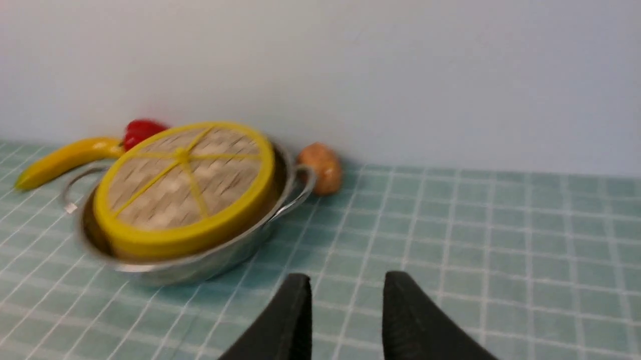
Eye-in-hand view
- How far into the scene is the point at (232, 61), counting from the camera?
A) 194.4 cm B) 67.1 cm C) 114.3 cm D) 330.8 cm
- B
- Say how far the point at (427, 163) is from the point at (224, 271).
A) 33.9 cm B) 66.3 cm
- A
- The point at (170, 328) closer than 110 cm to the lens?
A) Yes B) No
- A
